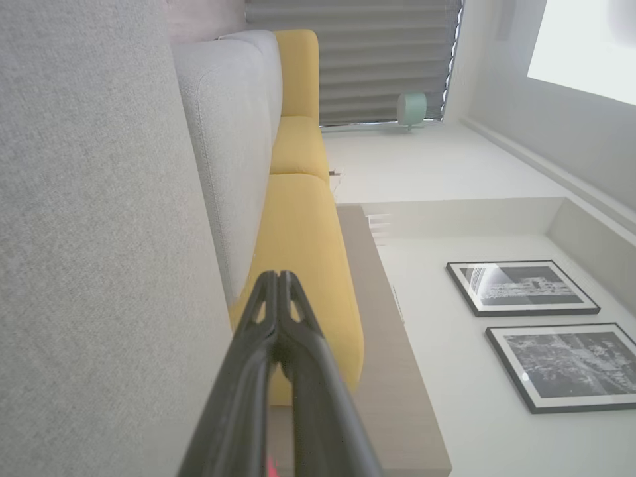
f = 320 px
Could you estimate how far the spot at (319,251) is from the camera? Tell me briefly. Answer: I'd say 112.9 cm.
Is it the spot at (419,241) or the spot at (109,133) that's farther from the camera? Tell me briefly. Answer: The spot at (419,241) sits farther back.
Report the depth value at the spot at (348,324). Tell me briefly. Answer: The camera is 89.1 cm from the spot at (348,324).
